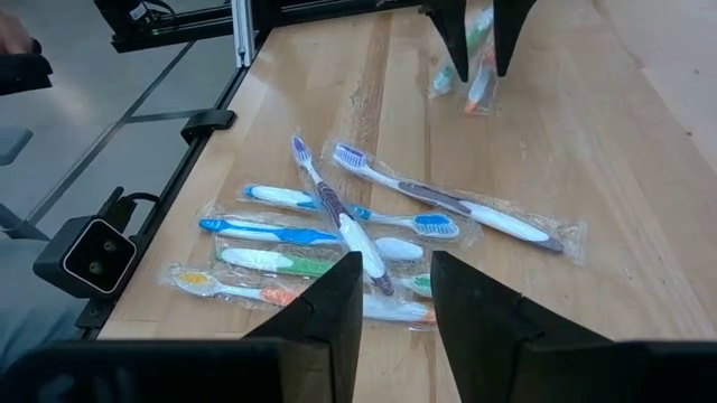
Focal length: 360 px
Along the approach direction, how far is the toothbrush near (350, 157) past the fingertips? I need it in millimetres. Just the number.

200

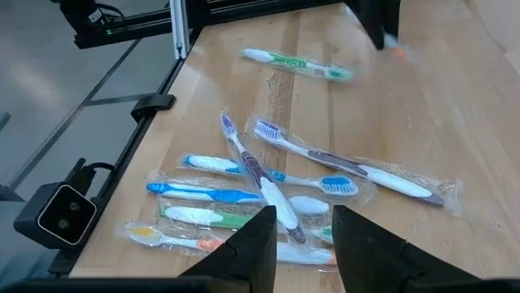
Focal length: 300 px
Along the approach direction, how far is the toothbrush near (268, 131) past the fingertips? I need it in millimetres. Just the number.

202

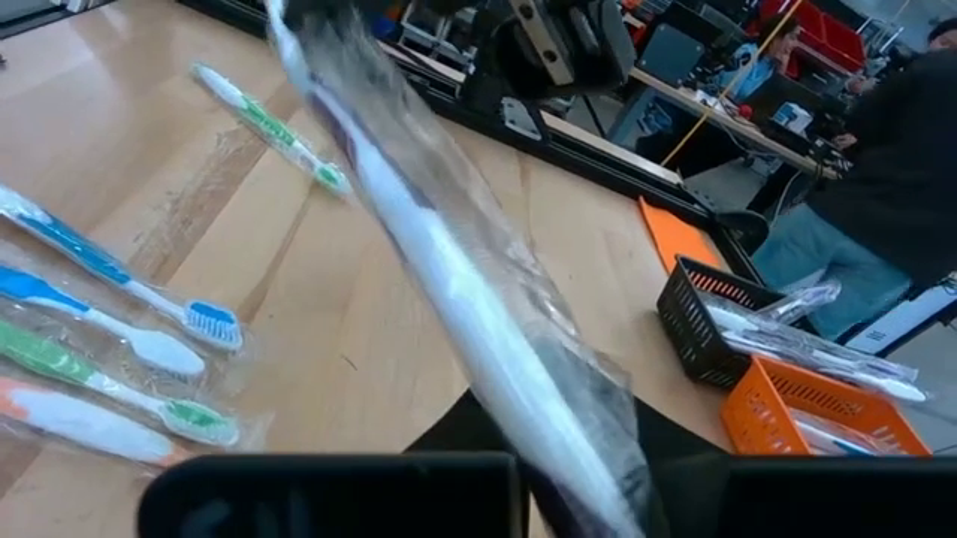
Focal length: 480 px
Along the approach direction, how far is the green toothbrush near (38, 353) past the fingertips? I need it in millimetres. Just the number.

74

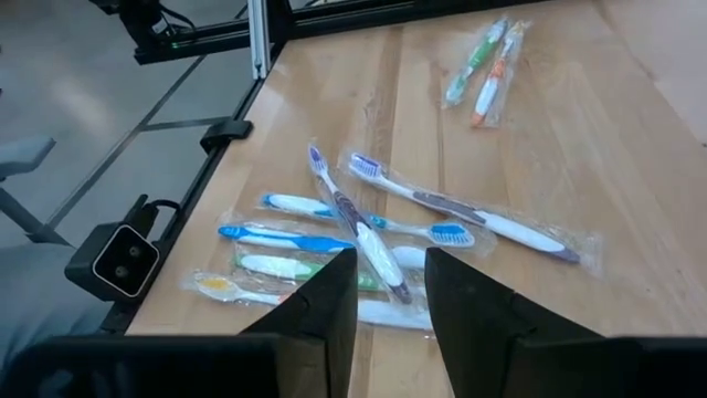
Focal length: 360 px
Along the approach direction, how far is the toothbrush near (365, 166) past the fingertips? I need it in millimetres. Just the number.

198

